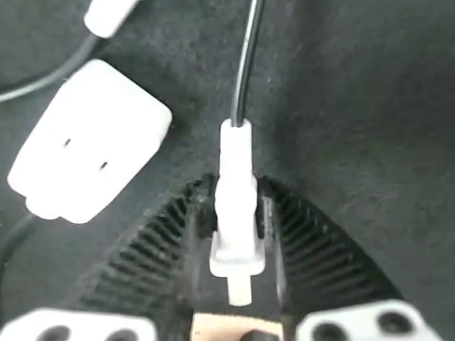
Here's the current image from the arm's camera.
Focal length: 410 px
<question>Grasp planning: width of the outlet socket (cm)? Digits only.</question>
<answer>3.0</answer>
<question>Judging from the image, how far is the white plug at (237,154) from the outlet socket at (88,144) (cm)? Digits only.</question>
<answer>4.2</answer>
